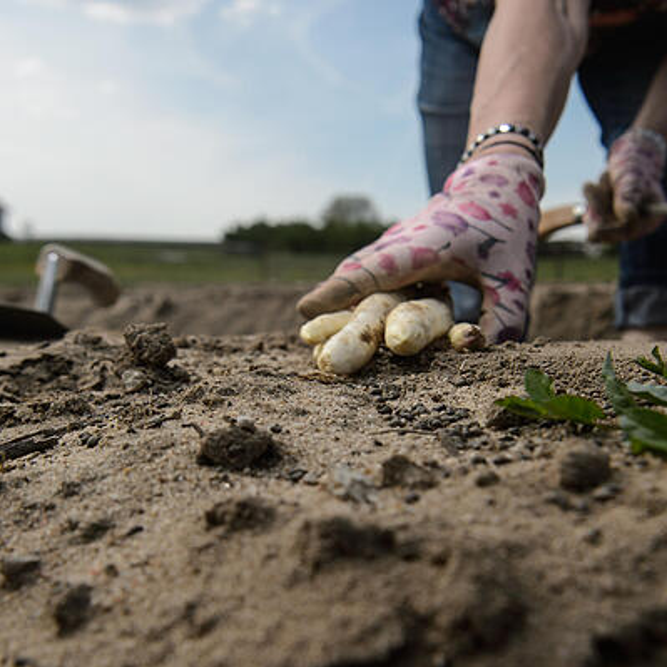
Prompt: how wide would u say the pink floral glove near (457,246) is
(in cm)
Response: 12.2 centimetres

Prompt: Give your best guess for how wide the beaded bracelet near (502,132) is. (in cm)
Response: 0.8 centimetres

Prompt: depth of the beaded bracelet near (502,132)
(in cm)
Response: 70.0 centimetres

